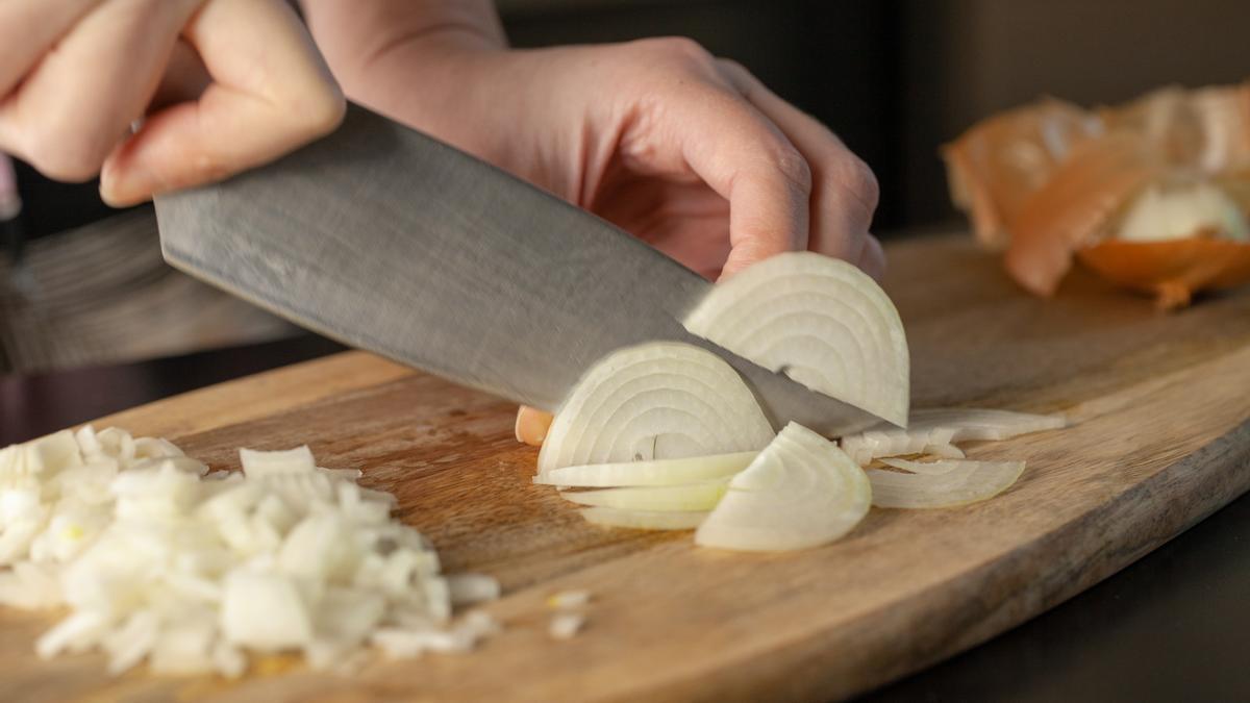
The large chef's knife @ (446, 267) — how wide is it in reality? Measure in centimetres. No need to be exact.

5 cm

How much is the distance from the sliced onion piece @ (654, 409) to the large chef's knife @ (446, 267)? Measure in centimetres. No need to be exact.

7 cm

The sliced onion piece @ (654, 409) and the papery onion skin @ (1075, 207): which one is nearer to the camera?

The sliced onion piece

